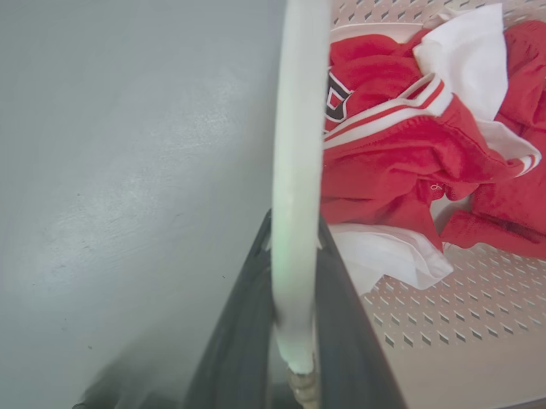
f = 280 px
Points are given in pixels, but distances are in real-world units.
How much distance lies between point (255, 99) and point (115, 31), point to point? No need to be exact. about 119 mm
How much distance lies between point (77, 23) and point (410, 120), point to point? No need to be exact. about 262 mm
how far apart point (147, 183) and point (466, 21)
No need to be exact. about 277 mm
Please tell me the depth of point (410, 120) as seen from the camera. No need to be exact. about 182 mm
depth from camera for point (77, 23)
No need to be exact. about 216 mm
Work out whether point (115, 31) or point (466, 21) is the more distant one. point (115, 31)
